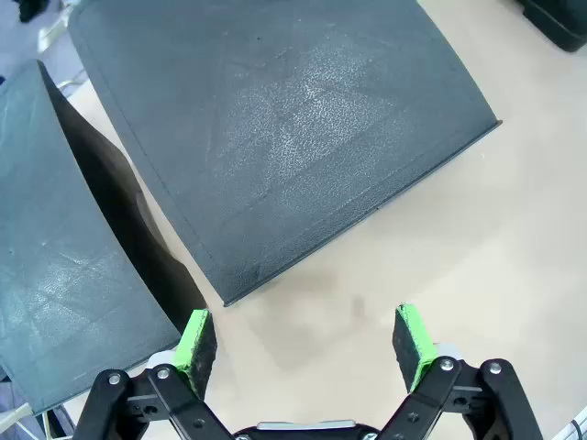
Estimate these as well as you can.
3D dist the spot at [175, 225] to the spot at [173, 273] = 0.09m
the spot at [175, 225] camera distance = 0.19m
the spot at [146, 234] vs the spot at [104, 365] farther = the spot at [146, 234]
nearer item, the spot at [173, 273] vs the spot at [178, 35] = the spot at [178, 35]
